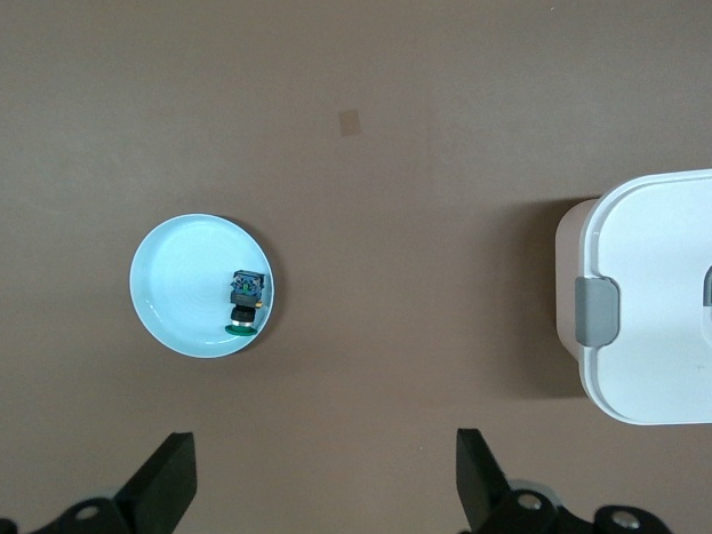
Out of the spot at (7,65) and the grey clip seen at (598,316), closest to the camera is the grey clip seen at (598,316).
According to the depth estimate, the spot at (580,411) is 57.8cm from the camera.
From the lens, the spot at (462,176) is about 54.3cm away.
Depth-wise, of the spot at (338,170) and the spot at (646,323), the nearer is the spot at (646,323).
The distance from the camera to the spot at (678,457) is 58.1cm.
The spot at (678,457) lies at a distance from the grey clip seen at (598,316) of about 33.5cm.
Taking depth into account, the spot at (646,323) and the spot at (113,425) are 67.0cm apart.
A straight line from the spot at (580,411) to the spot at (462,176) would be 34.5cm long.
